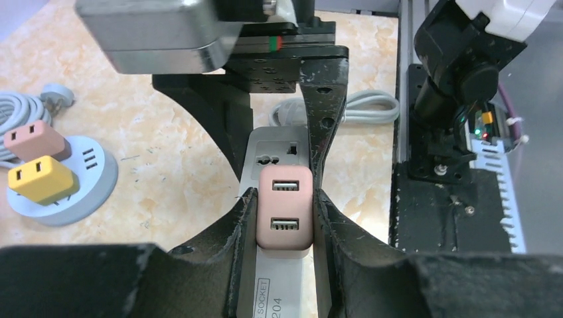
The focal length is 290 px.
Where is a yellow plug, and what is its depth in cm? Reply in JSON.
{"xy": [42, 179], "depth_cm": 27.9}
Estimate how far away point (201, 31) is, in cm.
8.2
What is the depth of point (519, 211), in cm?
31.2
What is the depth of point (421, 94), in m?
0.35
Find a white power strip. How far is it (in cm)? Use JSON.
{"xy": [90, 161], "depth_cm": 33.8}
